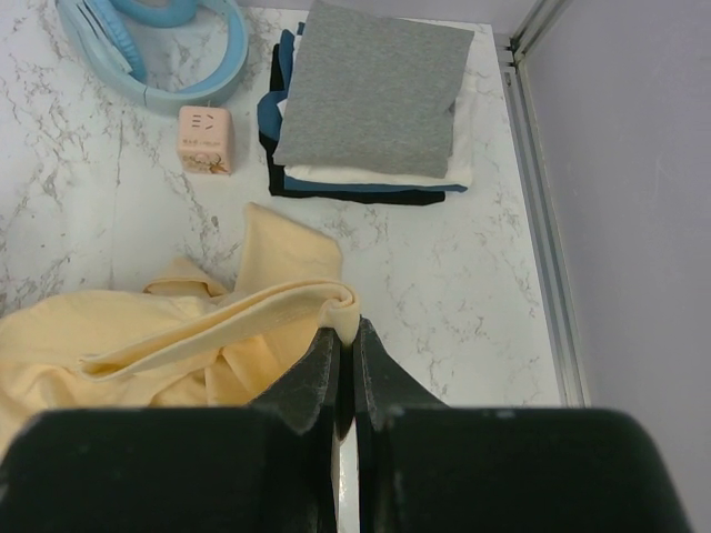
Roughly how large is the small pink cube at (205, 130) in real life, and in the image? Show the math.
Physical size ≈ 7.3 cm
Endpoints: (204, 172), (207, 106)
Size in pixels = sqrt((207 - 204)^2 + (172 - 106)^2) = 66 px
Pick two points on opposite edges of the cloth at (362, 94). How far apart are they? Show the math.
Physical size ≈ 17.8 cm
Endpoints: (292, 80), (450, 112)
Size in pixels = sqrt((450 - 292)^2 + (112 - 80)^2) = 161 px
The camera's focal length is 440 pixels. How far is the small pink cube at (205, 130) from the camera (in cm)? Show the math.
Depth = focal length * physical size / size in pixels = 440 * 7.3 / 66 = 48.7 cm
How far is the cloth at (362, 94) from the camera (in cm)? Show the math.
Depth = focal length * physical size / size in pixels = 440 * 17.8 / 161 = 48.6 cm
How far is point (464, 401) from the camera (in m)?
0.504
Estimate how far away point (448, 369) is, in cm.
51.1
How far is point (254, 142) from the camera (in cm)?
54.6
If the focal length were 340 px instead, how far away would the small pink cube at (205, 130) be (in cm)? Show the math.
Depth = focal length * physical size / size in pixels = 340 * 7.3 / 66 = 37.6 cm
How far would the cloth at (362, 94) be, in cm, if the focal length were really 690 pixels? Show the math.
Depth = focal length * physical size / size in pixels = 690 * 17.8 / 161 = 76.3 cm
